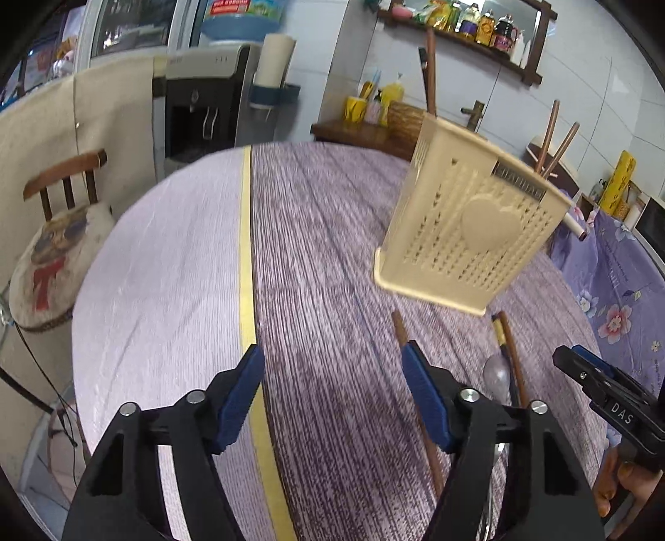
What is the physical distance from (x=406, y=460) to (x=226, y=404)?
12.4 cm

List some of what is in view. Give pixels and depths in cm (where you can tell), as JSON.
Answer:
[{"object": "water dispenser", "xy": [199, 108]}, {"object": "round table", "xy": [324, 250], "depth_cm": 25.3}, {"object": "cushion", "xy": [62, 233]}, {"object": "cream plastic utensil holder", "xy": [470, 233], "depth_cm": 17.7}]

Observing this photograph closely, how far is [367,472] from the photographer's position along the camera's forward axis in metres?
0.120

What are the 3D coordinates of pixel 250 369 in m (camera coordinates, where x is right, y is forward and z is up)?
(-0.034, 0.096, -0.037)

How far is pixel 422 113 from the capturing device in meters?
0.623

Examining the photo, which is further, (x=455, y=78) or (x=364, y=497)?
(x=455, y=78)

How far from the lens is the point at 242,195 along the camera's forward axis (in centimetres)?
29.1

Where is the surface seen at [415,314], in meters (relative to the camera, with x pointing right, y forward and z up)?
(0.073, 0.220, -0.031)

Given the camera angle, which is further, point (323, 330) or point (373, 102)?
point (373, 102)

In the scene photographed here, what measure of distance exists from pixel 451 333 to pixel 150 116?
3.226ft

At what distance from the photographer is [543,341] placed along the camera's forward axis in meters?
0.233

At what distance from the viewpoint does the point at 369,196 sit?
1.206 ft

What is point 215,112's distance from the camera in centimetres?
56.6

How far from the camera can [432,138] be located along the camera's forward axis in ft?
0.464

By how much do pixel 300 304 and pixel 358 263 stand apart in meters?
0.080

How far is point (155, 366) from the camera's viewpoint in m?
0.133

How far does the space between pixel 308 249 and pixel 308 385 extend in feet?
0.452

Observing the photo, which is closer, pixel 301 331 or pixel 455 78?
pixel 301 331
